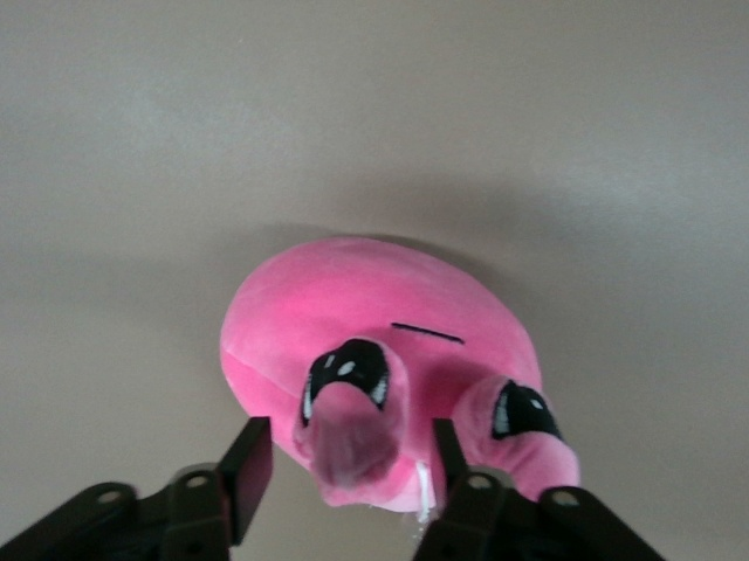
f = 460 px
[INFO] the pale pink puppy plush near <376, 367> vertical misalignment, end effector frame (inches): 1.2 up
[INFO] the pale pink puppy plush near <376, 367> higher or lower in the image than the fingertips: higher
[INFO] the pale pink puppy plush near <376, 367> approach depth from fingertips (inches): 0.4
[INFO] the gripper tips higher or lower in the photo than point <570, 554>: higher
